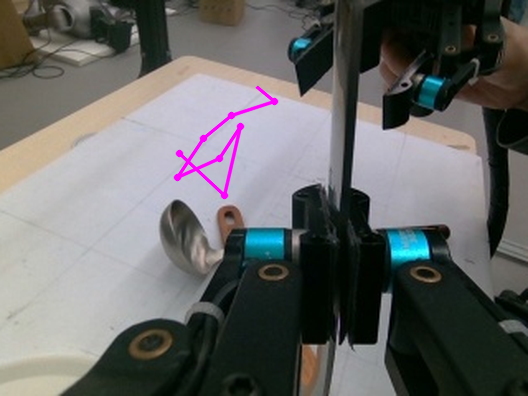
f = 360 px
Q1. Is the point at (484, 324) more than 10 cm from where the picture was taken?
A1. nope

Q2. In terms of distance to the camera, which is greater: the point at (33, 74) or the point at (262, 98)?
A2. the point at (33, 74)

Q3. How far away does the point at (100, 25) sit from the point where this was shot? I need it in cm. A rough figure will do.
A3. around 218 cm

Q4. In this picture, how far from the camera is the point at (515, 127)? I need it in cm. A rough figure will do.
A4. around 31 cm

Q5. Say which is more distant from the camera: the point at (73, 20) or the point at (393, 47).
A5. the point at (73, 20)

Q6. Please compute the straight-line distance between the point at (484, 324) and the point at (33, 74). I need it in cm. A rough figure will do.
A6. around 234 cm

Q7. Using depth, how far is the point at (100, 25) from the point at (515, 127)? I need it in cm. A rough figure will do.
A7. around 241 cm

